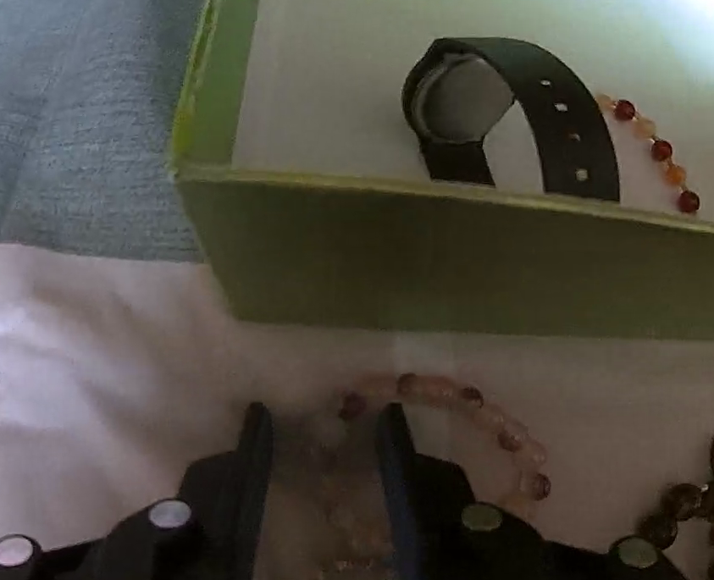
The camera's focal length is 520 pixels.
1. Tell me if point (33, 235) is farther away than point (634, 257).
Yes
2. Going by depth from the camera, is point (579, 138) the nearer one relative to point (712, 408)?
Yes
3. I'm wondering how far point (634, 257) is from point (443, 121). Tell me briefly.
I'd say 7.5 centimetres.
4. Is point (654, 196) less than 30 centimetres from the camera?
Yes
